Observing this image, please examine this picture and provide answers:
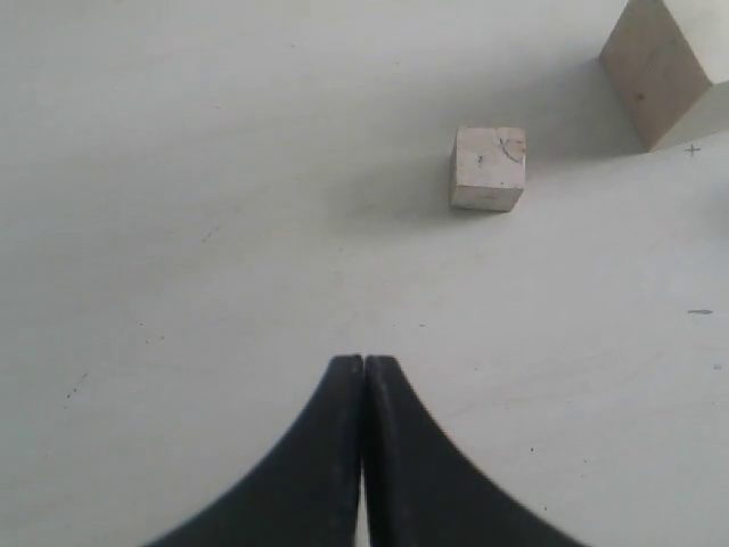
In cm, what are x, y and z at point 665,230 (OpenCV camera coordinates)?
(18.8, -1.1, 35.1)

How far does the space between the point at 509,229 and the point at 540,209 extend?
0.079 ft

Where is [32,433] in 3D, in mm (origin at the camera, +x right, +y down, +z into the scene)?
(-198, 111, 339)

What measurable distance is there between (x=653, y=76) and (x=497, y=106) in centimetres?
9.4

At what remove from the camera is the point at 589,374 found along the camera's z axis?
32.9 centimetres

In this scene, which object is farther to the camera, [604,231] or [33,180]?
[33,180]

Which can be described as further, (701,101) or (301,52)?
(301,52)

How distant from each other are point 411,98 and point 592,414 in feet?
0.758

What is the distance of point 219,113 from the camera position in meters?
0.397

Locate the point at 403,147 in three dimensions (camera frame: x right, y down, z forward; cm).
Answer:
(2.8, -6.8, 37.9)

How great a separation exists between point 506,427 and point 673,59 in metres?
0.227

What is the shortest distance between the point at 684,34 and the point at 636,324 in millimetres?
163

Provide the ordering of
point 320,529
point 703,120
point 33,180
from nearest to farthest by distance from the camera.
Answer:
point 320,529, point 703,120, point 33,180

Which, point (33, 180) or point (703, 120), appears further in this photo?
point (33, 180)

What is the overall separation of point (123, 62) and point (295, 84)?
130 mm

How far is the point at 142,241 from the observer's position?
37.1 centimetres

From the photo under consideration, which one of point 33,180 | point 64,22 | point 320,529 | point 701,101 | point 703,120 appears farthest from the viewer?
point 64,22

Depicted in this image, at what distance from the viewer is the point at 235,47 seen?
0.412 m

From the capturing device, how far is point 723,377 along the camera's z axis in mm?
324

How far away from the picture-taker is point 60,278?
367 millimetres

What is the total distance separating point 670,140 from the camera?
35.5 cm

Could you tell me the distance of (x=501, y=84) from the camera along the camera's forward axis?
1.275 feet

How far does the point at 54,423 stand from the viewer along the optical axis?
34.0 cm
